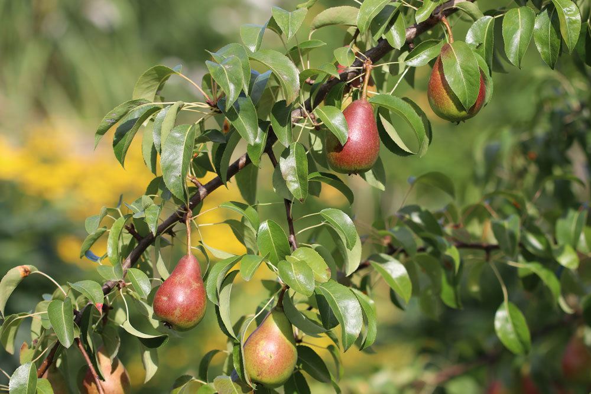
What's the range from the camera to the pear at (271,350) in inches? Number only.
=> 36.4
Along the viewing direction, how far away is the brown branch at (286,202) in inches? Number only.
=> 40.2
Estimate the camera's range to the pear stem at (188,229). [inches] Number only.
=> 36.8
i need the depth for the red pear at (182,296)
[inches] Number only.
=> 36.5
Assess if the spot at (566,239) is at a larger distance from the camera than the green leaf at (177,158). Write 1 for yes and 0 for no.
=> 1
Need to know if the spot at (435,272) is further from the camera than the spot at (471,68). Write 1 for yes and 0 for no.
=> 1
